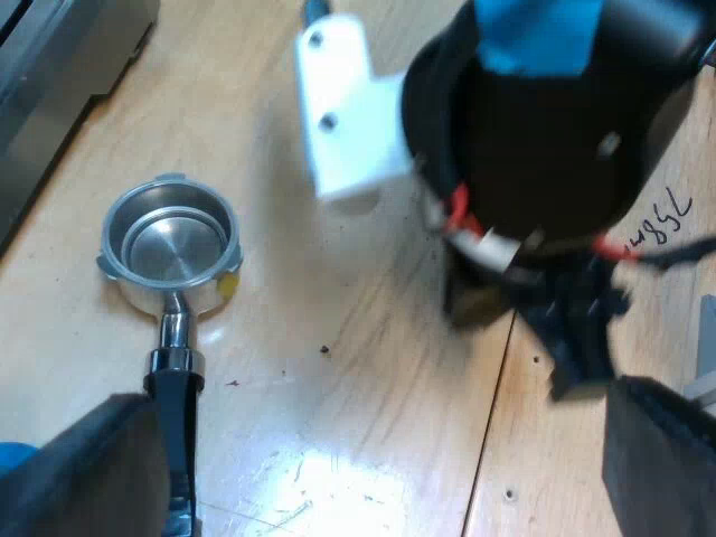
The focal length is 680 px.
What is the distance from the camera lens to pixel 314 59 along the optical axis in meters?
0.24

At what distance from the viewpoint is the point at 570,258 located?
241 millimetres

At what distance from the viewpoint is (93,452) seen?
9.4 cm

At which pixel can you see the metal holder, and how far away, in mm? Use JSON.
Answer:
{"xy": [170, 246], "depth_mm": 326}

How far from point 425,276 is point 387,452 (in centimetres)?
9.6

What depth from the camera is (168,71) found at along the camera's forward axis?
388mm

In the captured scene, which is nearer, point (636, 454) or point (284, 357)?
point (636, 454)

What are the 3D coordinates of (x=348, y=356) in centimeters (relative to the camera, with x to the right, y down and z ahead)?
(-0.9, 3.5, 33.8)

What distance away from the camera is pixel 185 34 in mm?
401

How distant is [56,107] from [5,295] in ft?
0.30

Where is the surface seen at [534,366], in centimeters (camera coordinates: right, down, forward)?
(8.6, 4.2, 35.1)

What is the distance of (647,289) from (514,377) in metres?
0.10

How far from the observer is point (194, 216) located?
0.33 m

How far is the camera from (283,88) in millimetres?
397

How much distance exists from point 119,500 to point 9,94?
258mm

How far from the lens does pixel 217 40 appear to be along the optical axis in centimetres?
40.3

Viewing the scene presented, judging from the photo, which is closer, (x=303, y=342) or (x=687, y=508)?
(x=687, y=508)

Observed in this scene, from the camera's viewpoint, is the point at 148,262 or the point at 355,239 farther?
the point at 355,239
